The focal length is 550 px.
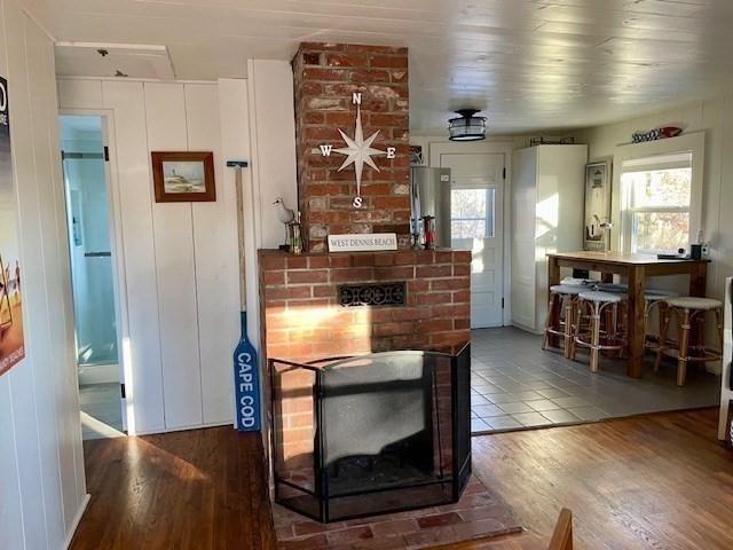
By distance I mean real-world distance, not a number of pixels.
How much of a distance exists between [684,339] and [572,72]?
2154 millimetres

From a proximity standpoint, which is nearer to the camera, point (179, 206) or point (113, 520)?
point (113, 520)

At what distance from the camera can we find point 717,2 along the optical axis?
2111 millimetres

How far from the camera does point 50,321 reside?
214cm

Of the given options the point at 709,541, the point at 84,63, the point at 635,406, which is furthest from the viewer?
the point at 635,406

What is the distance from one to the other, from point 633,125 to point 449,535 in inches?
165

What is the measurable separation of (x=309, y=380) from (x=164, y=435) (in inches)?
55.6

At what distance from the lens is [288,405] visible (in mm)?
2469

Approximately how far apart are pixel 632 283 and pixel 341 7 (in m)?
3.10

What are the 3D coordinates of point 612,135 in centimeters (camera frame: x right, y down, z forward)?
(232, -131, 523)

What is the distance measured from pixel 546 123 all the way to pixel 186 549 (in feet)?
14.9

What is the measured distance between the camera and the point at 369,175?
8.54 ft

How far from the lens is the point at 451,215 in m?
5.87

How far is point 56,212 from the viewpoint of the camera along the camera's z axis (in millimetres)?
2273

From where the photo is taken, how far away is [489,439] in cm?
317

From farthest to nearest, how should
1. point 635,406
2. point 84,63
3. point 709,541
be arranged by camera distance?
point 635,406
point 84,63
point 709,541

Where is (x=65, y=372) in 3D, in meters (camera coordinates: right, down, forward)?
(-1.26, 0.41, 2.31)

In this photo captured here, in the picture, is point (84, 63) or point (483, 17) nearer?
point (483, 17)

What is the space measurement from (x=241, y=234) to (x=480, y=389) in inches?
81.2

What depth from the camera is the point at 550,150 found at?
18.0 feet

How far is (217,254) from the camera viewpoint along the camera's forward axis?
334 centimetres

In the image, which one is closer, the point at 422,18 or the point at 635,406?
the point at 422,18

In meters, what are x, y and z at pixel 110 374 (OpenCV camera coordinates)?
(-2.05, 0.79, 4.44)
